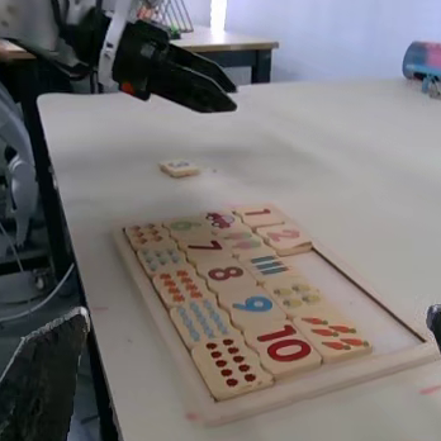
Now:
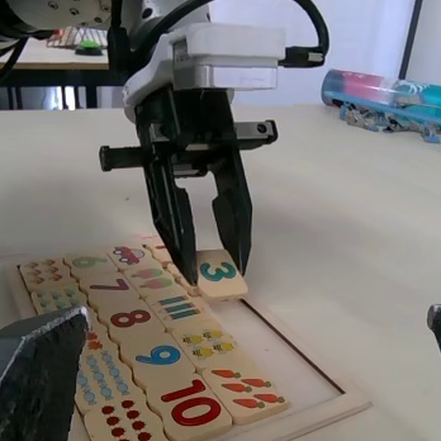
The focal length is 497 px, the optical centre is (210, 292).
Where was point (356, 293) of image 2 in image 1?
[438, 256]
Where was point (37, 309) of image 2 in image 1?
[143, 265]
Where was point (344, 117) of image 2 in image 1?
[426, 90]
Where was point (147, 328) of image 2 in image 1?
[241, 282]
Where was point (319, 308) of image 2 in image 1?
[402, 269]
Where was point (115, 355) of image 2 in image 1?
[214, 302]
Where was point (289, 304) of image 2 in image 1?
[372, 265]
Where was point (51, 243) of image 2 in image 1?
[149, 211]
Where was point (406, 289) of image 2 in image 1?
out of view
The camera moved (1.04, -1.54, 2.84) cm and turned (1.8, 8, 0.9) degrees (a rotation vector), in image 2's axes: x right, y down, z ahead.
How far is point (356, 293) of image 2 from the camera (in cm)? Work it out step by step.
In image 1: (438, 256)
Lens distortion: small
With the camera's turn undone = (438, 256) rotated by (-1.8, -8, -0.9) degrees = (358, 270)
Shift in y = 270 − 293 = -23 px
Pixels from centre = 270 − 292 = -22 px
Depth = (focal length × move down − pixels from centre × move ahead) ÷ shift = (497 × (-1.54) − (-22) × 2.84) ÷ (-23) = (-765.38 − (-62.48)) ÷ (-23) = -702.9 ÷ (-23) = 30.6 cm
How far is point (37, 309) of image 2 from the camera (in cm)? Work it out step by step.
In image 1: (143, 265)
Lens distortion: small
With the camera's turn undone = (143, 265) rotated by (-1.8, -8, -0.9) degrees = (70, 282)
Shift in x = 70 − 37 = 33 px
Pixels from centre = 70 − 210 = -140 px
Depth = (focal length × move right − pixels from centre × move ahead) ÷ shift = (497 × 1.04 − (-140) × 2.84) ÷ 33 = (516.88 − (-397.6)) ÷ 33 = 914.48 ÷ 33 = 27.7 cm
